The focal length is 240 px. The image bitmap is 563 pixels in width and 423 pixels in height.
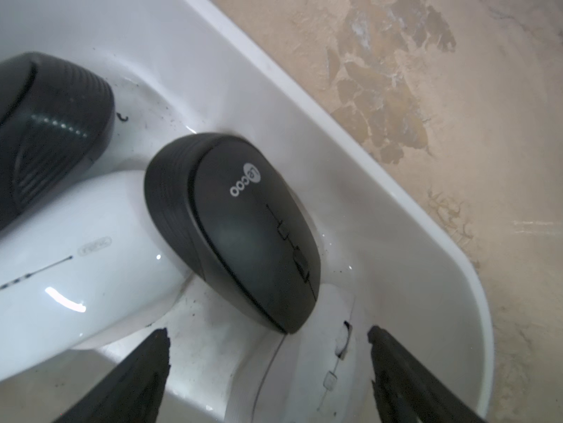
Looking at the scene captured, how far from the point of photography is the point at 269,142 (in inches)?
4.35

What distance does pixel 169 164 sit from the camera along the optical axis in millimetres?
91

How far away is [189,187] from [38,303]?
69 millimetres

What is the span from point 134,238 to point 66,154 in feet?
0.120

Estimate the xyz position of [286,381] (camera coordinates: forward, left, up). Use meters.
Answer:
(0.115, -0.002, -0.076)

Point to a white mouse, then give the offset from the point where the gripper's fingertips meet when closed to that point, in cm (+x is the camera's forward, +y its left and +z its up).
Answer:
[46, 278], offset (-1.1, 8.4, 2.6)

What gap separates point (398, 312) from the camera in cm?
14.0

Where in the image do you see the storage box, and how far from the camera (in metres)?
[411,206], 0.096 metres

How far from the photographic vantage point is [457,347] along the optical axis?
11.1 centimetres

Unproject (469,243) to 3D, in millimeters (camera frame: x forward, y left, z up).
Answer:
(200, -151, -24)

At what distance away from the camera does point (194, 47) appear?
0.291 feet

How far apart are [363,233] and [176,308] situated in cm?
10.7

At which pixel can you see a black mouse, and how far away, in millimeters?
(246, 234), 98 millimeters

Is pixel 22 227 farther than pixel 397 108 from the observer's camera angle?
No

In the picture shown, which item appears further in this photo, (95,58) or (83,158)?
(95,58)

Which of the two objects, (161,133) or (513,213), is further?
(513,213)

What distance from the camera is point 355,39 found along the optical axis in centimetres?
17.6

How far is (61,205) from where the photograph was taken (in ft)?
0.290

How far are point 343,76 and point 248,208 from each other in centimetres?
12.8

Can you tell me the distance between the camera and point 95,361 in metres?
0.113
